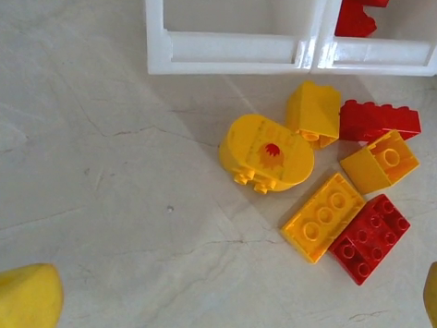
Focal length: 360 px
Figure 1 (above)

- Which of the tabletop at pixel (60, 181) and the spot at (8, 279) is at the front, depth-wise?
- the spot at (8, 279)
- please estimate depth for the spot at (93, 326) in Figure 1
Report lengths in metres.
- 0.225m
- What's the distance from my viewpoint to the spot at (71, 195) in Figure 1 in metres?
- 0.241m
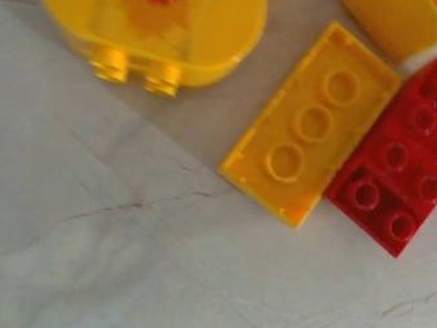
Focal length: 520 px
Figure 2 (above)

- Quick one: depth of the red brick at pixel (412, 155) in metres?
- 0.165m
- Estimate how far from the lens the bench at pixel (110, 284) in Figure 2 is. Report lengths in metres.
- 0.169m
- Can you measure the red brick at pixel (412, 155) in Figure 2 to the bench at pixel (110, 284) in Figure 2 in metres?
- 0.107m
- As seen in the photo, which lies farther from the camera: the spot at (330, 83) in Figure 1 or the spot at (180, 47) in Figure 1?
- the spot at (330, 83) in Figure 1
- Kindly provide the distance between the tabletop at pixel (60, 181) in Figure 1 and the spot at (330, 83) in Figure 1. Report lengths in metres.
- 0.224m
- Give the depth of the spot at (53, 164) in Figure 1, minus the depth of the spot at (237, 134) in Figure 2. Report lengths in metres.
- 0.067m
